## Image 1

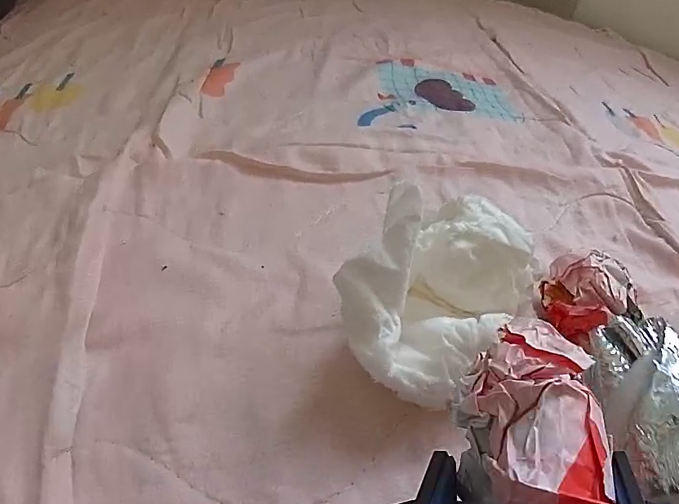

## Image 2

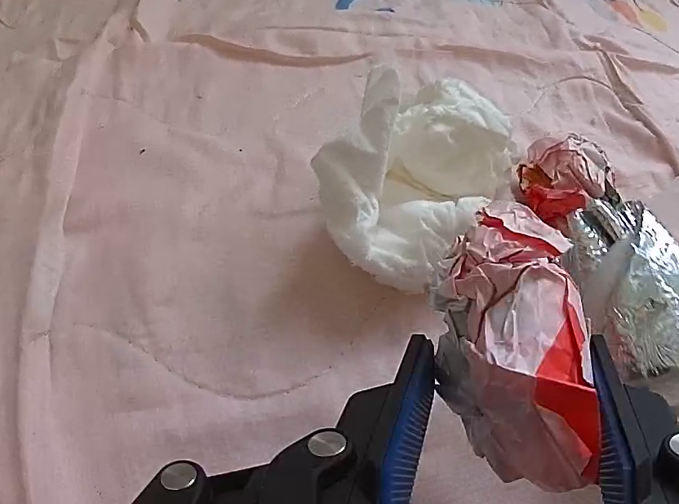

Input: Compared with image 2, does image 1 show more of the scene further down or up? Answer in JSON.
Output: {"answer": "up"}
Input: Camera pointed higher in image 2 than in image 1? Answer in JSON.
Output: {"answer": "no"}
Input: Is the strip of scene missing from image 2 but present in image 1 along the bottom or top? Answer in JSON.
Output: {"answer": "top"}
